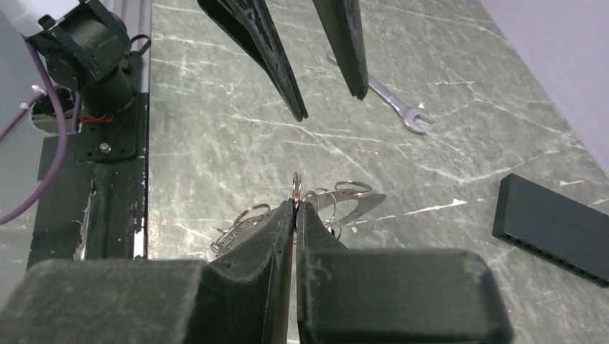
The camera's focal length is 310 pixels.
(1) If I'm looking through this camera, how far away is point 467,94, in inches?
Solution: 22.0in
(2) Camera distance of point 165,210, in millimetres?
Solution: 392mm
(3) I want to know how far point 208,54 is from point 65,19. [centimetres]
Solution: 23.0cm
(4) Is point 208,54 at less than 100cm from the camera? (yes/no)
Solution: Yes
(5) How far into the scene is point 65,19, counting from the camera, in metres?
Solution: 0.315m
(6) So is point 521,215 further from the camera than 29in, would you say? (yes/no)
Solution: No
